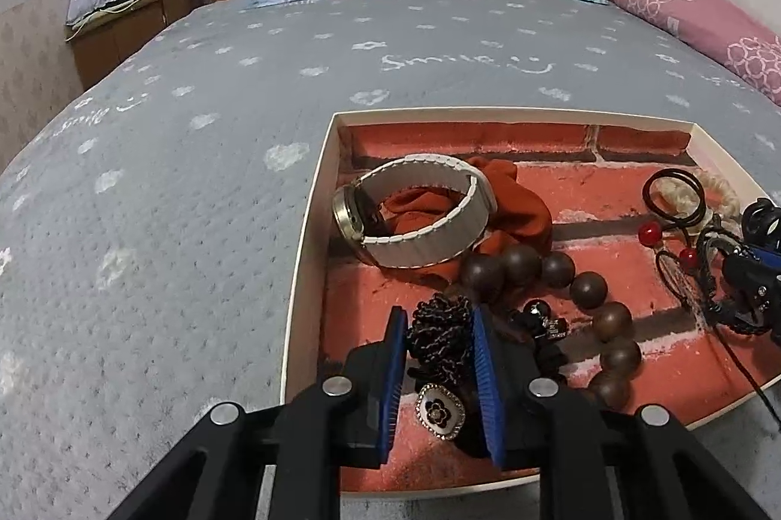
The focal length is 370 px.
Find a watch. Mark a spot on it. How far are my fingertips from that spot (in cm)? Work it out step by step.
Where the fingertips would meet: at (437, 323), depth ≈ 13.1 cm
Watch: at (356, 203), depth ≈ 17.3 cm
Ahead = object depth − fingertip depth = 17.3 − 13.1 = 4.2 cm
Right of the fingertips ≈ -3.9 cm
Down from the fingertips ≈ -4.6 cm
Total distance = √(ahead² + right² + down²) = √(4.2² + (-3.9)² + (-4.6)²) = 7.3 cm
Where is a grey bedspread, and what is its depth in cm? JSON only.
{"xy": [126, 260], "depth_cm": 18.6}
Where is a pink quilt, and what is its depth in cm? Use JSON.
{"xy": [672, 3], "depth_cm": 83.9}
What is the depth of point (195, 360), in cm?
14.6
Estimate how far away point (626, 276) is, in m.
0.192
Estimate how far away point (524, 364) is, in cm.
8.7
